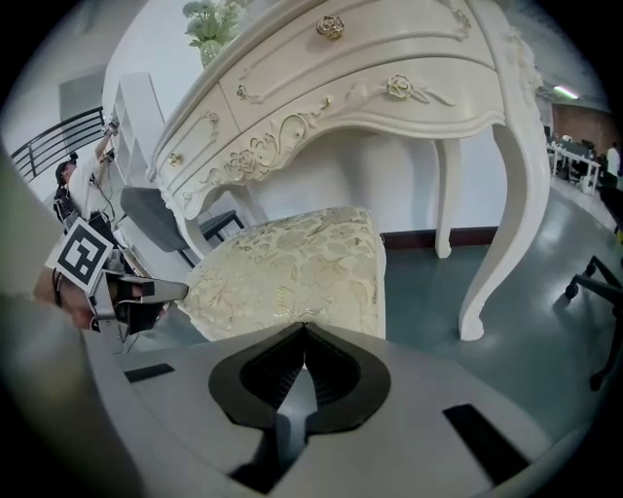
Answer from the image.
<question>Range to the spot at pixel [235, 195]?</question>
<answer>About 716 mm.</answer>
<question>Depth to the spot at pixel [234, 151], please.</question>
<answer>About 229 mm.</answer>
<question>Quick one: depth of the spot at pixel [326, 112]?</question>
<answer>About 147 mm.</answer>
